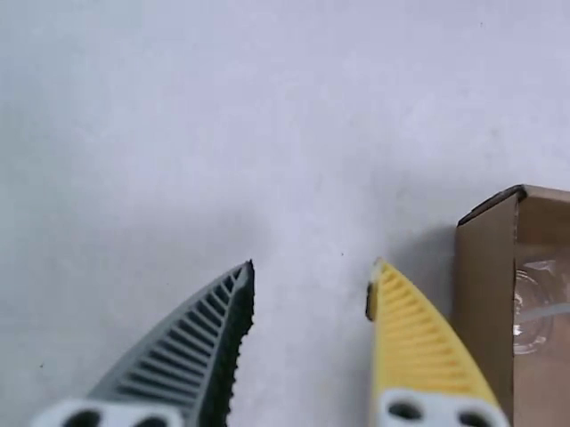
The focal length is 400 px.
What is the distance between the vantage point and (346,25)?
0.753ft

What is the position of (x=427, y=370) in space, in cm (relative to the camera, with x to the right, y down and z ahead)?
(3.3, 3.5, 8.8)

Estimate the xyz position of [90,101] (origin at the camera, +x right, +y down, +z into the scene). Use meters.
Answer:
(-0.094, -0.054, 0.206)

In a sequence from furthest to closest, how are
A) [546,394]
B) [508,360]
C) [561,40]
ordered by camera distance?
[561,40]
[546,394]
[508,360]

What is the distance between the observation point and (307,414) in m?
0.177

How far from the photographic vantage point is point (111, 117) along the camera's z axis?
20.4cm

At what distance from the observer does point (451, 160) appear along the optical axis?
0.214 meters

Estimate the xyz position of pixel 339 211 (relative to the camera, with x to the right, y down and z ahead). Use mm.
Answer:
(31, 1, 201)

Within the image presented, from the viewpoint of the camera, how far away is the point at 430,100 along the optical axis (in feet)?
0.727

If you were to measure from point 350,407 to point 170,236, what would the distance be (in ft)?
0.368

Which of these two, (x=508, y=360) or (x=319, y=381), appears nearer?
(x=508, y=360)

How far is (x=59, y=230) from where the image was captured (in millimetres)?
189

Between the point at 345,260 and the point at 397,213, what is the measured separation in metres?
0.037

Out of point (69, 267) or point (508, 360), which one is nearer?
point (508, 360)

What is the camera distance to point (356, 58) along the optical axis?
0.225m

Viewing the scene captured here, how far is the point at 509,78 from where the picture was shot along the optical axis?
0.752 feet

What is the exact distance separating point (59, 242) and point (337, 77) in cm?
16.2

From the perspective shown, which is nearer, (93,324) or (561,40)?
(93,324)

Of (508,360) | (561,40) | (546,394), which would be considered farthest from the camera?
(561,40)

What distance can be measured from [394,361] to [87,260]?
14.8 cm

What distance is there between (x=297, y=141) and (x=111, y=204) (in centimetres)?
9.6

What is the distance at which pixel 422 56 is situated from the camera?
0.229 meters

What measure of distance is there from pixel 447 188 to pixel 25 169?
209 millimetres
